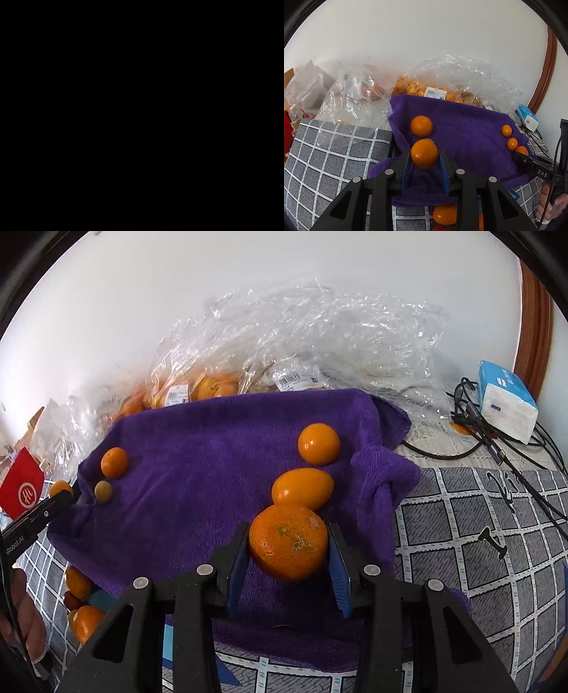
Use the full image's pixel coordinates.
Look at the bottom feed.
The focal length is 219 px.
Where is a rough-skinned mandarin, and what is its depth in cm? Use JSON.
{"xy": [288, 542], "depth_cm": 9.4}
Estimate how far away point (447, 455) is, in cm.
16.8
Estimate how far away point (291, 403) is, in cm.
20.5
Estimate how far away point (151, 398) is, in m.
0.302
